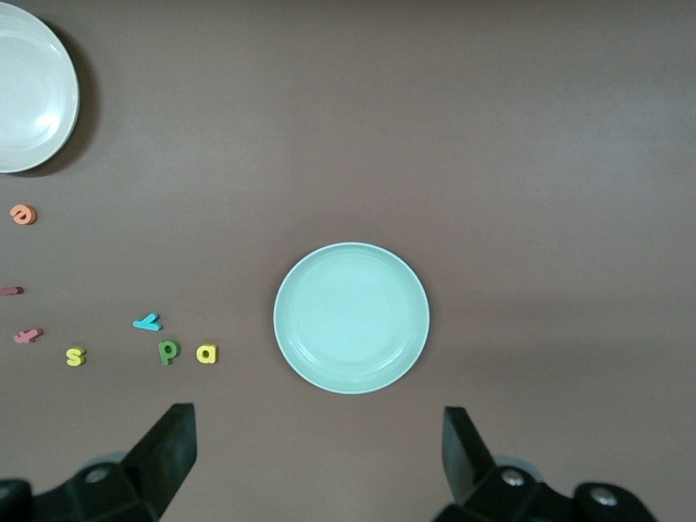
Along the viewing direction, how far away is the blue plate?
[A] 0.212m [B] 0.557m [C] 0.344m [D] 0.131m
[B]
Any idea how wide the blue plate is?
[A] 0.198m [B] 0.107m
[A]
